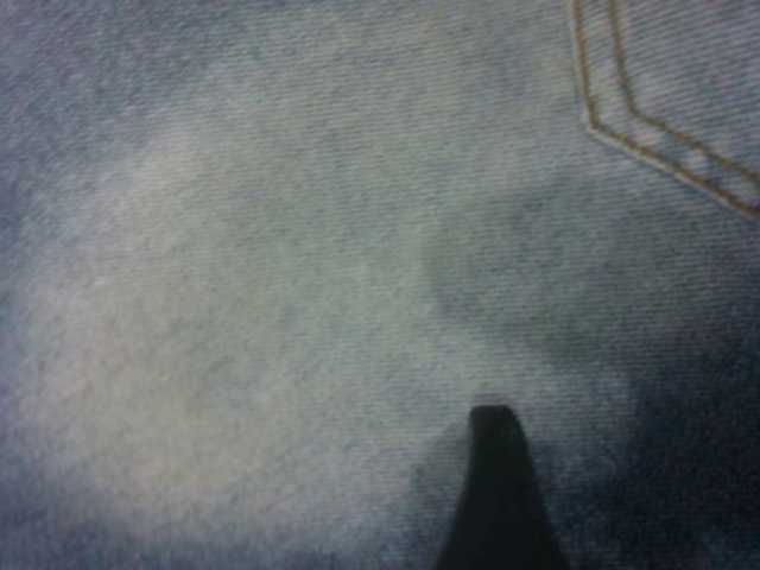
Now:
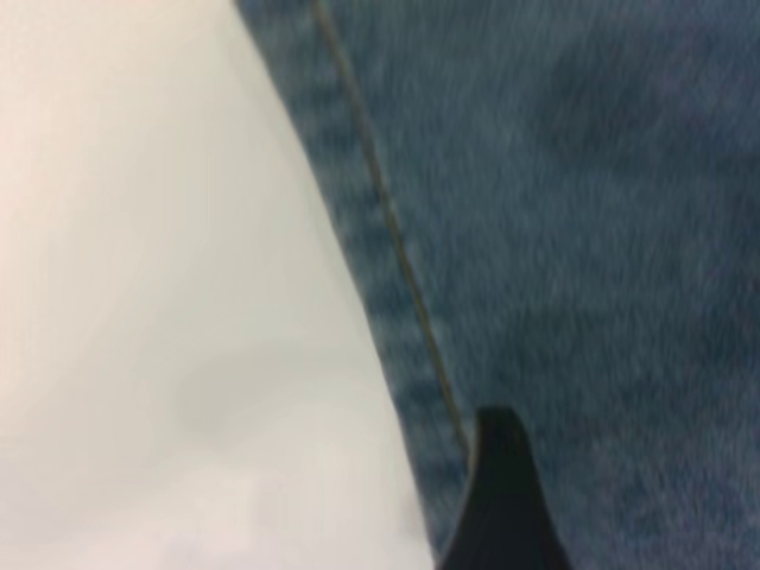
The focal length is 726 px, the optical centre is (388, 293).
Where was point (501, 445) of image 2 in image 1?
on the gripper
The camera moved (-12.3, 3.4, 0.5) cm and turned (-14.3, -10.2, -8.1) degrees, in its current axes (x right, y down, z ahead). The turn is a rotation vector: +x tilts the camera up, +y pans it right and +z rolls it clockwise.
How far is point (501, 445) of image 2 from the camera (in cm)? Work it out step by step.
In image 1: it moves with the camera, so can't triangulate
Depth ~ 10.9 cm
